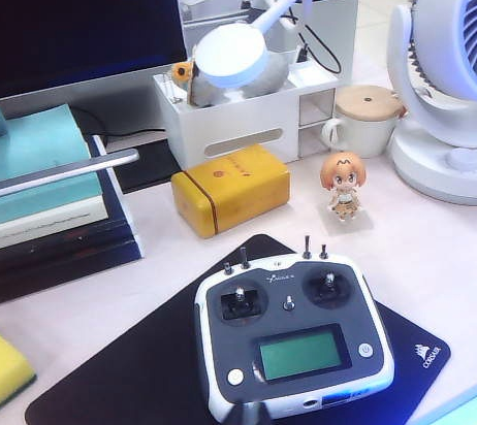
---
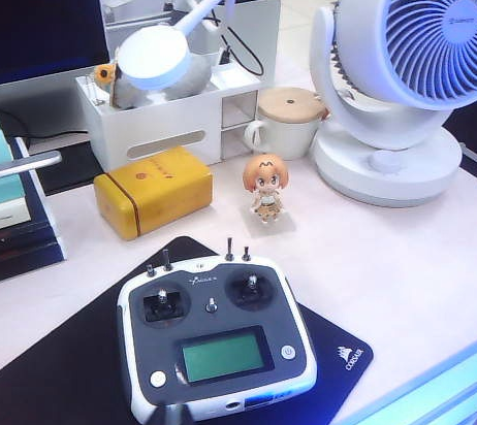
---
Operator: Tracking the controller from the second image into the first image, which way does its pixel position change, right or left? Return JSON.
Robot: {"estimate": "right"}
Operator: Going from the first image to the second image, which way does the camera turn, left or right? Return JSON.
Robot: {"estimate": "right"}
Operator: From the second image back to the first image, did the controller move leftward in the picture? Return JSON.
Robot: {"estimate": "no"}
